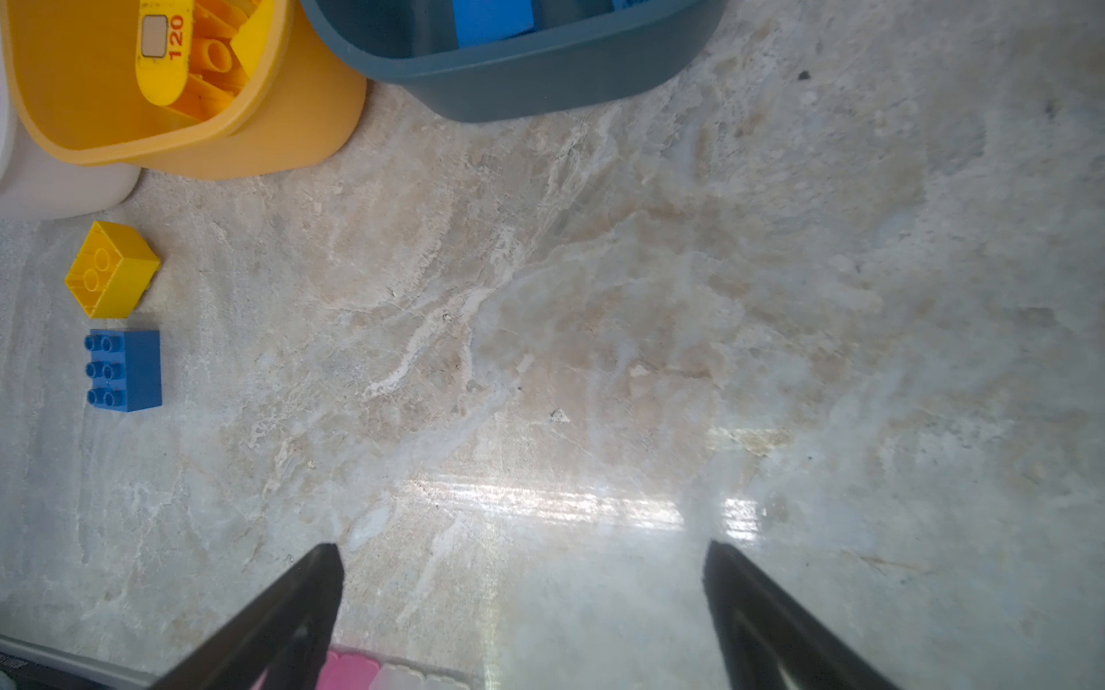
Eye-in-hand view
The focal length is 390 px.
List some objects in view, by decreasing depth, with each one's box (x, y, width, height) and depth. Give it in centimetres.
- blue toy block: [84, 329, 78, 83], 24.1 cm
- yellow toy block: [65, 221, 96, 98], 23.7 cm
- yellow plastic bin: [0, 0, 367, 180], 19.6 cm
- yellow toy block: [230, 0, 45, 77], 18.0 cm
- dark blue plastic bin: [302, 0, 424, 122], 11.9 cm

